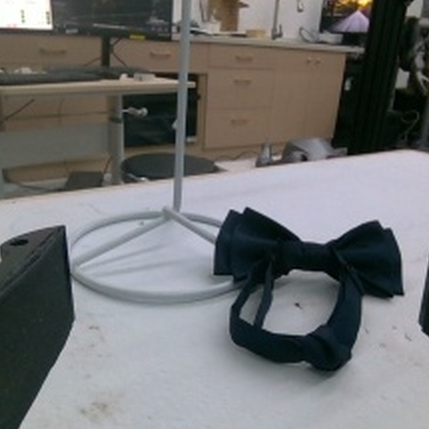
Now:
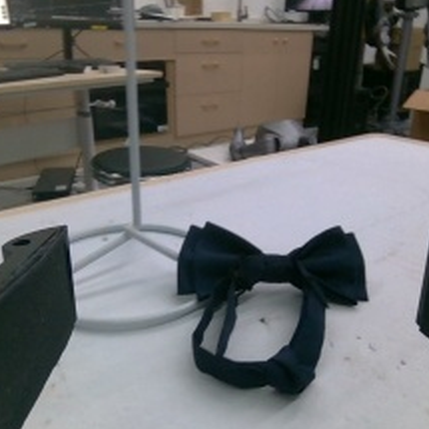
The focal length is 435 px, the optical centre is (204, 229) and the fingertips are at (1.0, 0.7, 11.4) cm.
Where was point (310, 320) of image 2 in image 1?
[347, 304]
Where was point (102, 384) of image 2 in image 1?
[141, 347]
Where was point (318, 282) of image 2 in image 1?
[355, 271]
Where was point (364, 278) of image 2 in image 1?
[400, 273]
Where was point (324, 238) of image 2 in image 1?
[361, 231]
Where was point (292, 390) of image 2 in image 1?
[328, 366]
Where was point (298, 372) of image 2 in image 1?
[336, 348]
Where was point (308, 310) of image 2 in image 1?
[345, 294]
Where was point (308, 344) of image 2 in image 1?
[345, 325]
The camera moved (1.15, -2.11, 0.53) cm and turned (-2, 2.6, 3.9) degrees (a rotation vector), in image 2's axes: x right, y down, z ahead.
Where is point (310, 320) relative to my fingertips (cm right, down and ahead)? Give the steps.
In image 1: (347, 304)
Lens distortion: small
Corrected for the turn = (347, 304) rotated by (2, -2.6, -3.9) degrees = (329, 279)
Disparity in y = 279 − 320 = -41 px
Pixels from centre = 279 − 229 = 50 px
Depth = (focal length × move down − pixels from centre × move ahead) / disparity = (435 × (-2.11) − 50 × 0.53) / (-41) = (-917.85 − 26.5) / (-41) = -944.35 / (-41) = 23.0 cm
Right of the camera = (x − centre x) × depth / focal length = (310 − 204) × 23.0 / 435 = 5.6 cm
Down from the camera = (y − centre y) × depth / focal length = (320 − 229) × 23.0 / 435 = 4.8 cm
Offset = (right, down, depth) − fingertips = (5.6, 4.8, 23.0) − (1.0, 0.7, 11.4) = (4.6, 4.1, 11.6) cm
Is that point where the fingertips would close? no
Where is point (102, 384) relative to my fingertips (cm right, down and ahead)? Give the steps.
In image 1: (141, 347)
Lens distortion: small
Corrected for the turn = (141, 347) rotated by (2, -2.6, -3.9) degrees = (129, 336)
Disparity in y = 336 − 384 = -48 px
Pixels from centre = 336 − 229 = 107 px
Depth = (focal length × move down − pixels from centre × move ahead) / disparity = (435 × (-2.11) − 107 × 0.53) / (-48) = (-917.85 − 56.71) / (-48) = -974.56 / (-48) = 20.3 cm
Right of the camera = (x − centre x) × depth / focal length = (102 − 204) × 20.3 / 435 = -4.8 cm
Down from the camera = (y − centre y) × depth / focal length = (384 − 229) × 20.3 / 435 = 7.2 cm
Offset = (right, down, depth) − fingertips = (-4.8, 7.2, 20.3) − (1.0, 0.7, 11.4) = (-5.8, 6.5, 8.9) cm
Is that point where the fingertips would close? no
